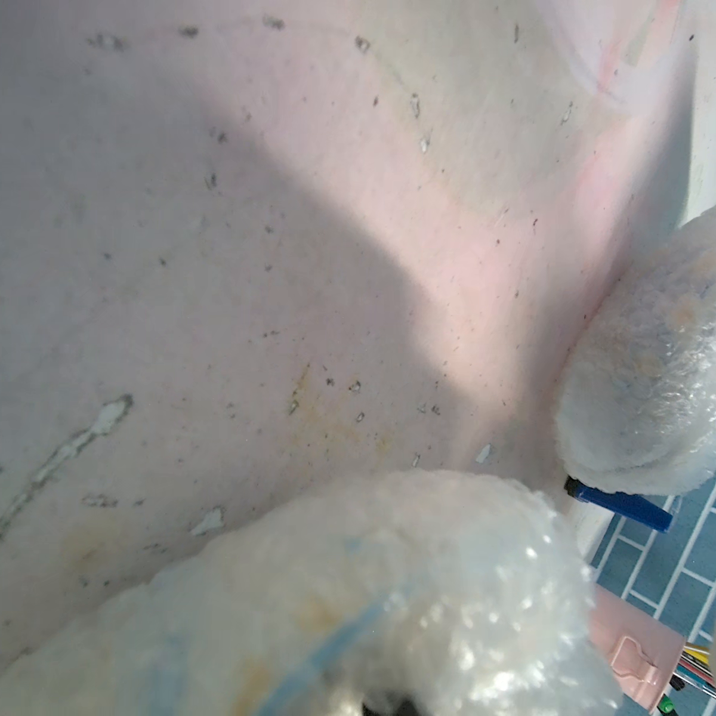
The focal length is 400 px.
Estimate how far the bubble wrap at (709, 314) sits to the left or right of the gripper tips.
That's 17.7 centimetres right.

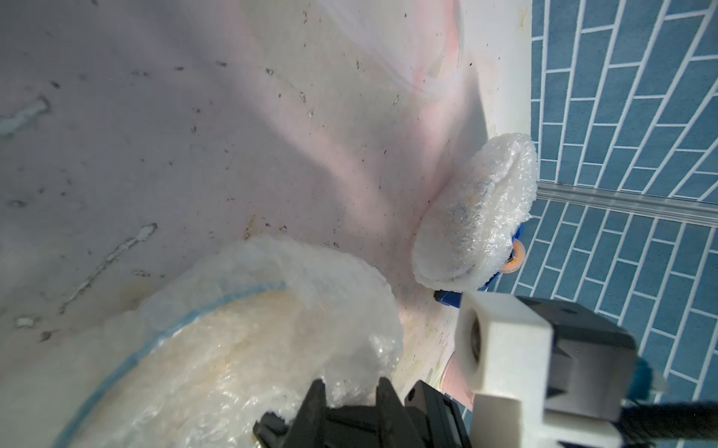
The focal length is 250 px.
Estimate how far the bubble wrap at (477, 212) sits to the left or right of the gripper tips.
That's 11.9 centimetres right.

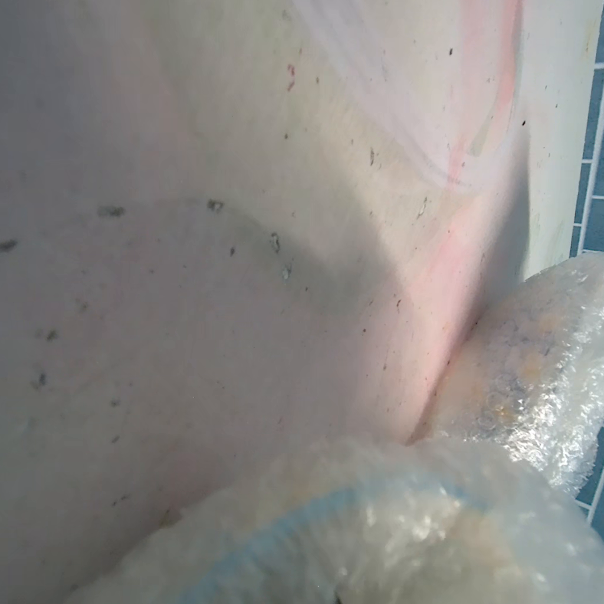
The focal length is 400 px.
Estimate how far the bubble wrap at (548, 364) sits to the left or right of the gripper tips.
That's 14.0 centimetres right.

